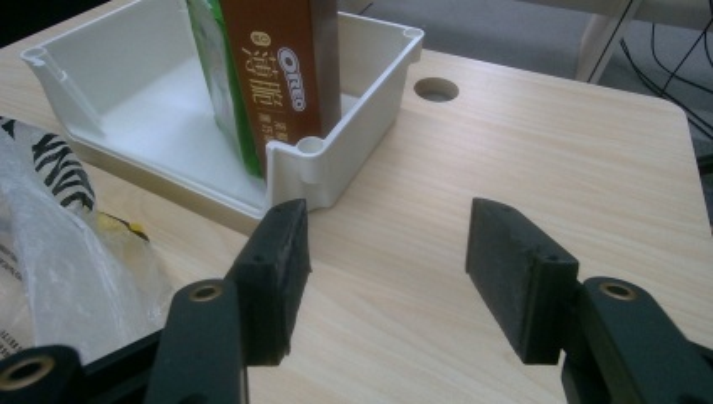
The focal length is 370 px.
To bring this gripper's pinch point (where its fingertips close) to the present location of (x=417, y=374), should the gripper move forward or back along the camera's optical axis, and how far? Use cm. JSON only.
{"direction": "forward", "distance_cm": 10.2}

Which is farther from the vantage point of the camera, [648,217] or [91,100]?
[91,100]

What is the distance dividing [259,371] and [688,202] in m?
0.359

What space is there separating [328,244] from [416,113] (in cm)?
18.2

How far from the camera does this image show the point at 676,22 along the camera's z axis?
1206 millimetres

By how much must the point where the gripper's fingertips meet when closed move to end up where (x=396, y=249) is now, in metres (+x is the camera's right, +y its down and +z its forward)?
(0.021, 0.028, 0.159)

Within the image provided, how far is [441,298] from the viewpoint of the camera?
245 millimetres

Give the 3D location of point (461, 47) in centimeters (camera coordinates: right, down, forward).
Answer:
(51.8, -75.9, 178.6)

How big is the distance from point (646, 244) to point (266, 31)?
0.307 m

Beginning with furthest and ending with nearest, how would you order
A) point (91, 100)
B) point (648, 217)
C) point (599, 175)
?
1. point (91, 100)
2. point (599, 175)
3. point (648, 217)

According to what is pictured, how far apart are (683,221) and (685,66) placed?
1907 mm

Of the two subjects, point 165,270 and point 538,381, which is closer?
point 538,381

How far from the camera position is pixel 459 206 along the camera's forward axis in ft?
0.980

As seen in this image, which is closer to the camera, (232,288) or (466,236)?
(232,288)

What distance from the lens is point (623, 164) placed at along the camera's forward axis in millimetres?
332

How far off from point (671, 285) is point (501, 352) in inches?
5.46

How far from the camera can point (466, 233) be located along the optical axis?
0.281 meters

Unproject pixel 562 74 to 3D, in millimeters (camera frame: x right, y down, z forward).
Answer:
(926, -574, 1629)

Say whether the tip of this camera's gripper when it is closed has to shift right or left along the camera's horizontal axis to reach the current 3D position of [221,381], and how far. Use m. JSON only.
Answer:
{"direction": "left", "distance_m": 0.026}

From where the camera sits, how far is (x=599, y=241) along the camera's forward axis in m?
0.277

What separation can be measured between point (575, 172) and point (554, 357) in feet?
0.984

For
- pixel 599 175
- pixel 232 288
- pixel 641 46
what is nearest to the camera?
pixel 232 288

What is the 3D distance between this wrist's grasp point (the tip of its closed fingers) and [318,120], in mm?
143

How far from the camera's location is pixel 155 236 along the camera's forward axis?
11.02 inches

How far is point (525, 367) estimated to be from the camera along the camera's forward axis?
21.7 centimetres

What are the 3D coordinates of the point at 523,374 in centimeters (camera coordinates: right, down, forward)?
(9.9, 10.2, 21.5)

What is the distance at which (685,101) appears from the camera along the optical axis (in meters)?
1.461
